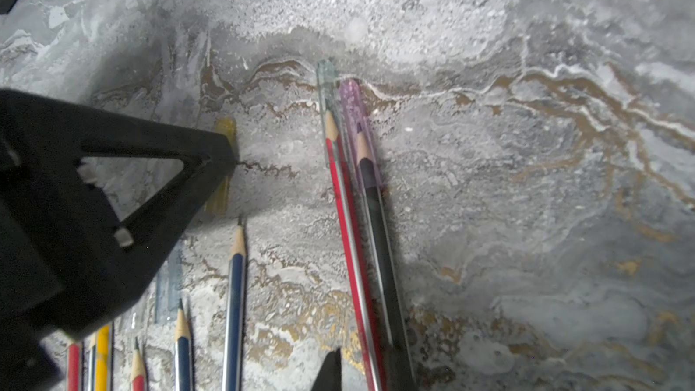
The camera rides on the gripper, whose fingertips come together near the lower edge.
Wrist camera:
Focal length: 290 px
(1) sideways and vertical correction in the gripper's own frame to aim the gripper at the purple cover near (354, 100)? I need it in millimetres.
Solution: 7 mm to the left, 68 mm up.
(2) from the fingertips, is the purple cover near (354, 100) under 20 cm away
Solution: Yes.
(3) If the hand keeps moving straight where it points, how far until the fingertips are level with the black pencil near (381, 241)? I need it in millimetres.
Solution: 36 mm.
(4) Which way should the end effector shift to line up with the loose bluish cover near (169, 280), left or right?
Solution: Left.
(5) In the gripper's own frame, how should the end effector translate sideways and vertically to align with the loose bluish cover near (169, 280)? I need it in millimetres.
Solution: 111 mm to the left, 22 mm down.
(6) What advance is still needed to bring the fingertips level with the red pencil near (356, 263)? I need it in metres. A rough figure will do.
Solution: 0.03 m.
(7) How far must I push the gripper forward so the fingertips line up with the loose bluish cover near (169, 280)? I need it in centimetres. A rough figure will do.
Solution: 7 cm.
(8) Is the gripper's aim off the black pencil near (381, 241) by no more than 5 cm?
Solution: Yes.
